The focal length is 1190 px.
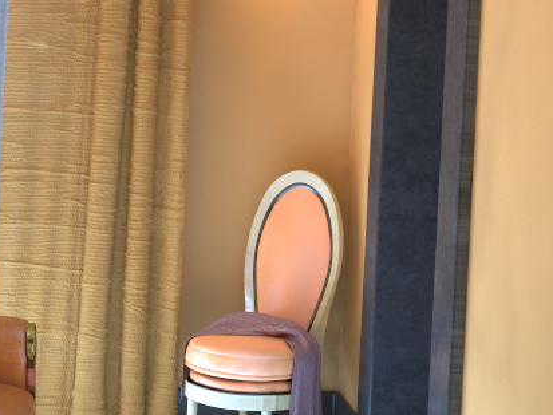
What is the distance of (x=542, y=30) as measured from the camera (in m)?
2.72

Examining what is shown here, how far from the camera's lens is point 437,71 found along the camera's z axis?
4319 mm

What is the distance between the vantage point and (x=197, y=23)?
16.4ft

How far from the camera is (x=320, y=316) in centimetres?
479

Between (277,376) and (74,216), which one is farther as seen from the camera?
(74,216)

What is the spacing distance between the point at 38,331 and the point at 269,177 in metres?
1.15

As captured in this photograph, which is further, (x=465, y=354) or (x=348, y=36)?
(x=348, y=36)

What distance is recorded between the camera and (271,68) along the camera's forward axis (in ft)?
16.6

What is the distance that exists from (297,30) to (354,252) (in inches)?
38.5

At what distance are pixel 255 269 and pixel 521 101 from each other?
2285 millimetres

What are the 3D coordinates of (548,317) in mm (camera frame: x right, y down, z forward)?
(600, 242, 2641)

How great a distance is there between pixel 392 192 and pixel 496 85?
50.8 inches

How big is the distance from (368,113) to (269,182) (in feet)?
1.91

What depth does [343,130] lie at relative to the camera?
511 cm

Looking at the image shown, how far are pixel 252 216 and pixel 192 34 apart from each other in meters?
0.83

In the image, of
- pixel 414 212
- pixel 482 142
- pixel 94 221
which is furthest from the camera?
pixel 94 221

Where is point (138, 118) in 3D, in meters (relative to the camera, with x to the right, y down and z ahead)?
(-0.56, -0.36, 4.79)

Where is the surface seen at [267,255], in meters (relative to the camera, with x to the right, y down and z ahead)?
(-0.04, 0.19, 4.93)

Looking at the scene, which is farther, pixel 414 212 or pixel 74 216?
pixel 74 216

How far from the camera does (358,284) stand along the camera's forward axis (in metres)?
4.86

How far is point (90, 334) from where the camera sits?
4.82 m

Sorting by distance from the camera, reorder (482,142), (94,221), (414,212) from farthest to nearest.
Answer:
1. (94,221)
2. (414,212)
3. (482,142)

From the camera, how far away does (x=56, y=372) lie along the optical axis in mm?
4901
